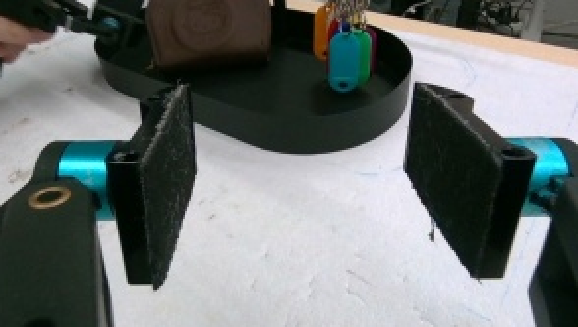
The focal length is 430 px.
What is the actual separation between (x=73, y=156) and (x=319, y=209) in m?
0.178

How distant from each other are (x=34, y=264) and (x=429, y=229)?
0.682 feet

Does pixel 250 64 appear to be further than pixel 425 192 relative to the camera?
Yes

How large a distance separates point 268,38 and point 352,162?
14.9cm

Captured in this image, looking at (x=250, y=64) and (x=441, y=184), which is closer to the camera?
(x=441, y=184)

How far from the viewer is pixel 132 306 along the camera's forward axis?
0.207 metres

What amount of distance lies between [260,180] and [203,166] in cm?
4.2

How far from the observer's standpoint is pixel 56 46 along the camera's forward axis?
0.452 metres

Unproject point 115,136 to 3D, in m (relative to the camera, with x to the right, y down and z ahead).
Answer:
(-0.131, -0.020, 0.314)

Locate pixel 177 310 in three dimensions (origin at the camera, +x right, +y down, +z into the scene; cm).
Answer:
(-5.3, 6.9, 20.4)

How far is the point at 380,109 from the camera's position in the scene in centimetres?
27.9

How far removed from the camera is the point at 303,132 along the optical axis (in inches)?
10.76

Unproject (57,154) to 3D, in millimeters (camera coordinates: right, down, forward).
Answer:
(-46, -2, 82)

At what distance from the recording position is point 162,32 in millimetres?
347

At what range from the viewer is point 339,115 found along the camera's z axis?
0.875 feet

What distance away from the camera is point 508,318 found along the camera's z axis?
0.635 feet

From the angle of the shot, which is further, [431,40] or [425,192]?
[431,40]

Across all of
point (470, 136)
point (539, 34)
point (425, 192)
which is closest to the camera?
point (470, 136)

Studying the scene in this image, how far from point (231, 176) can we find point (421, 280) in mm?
128

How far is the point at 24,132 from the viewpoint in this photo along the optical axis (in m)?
0.327

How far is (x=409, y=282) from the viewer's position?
20.9 centimetres

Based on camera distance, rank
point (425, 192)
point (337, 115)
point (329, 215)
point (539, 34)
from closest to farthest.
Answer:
point (425, 192)
point (329, 215)
point (337, 115)
point (539, 34)

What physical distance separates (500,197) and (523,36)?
5.976 feet
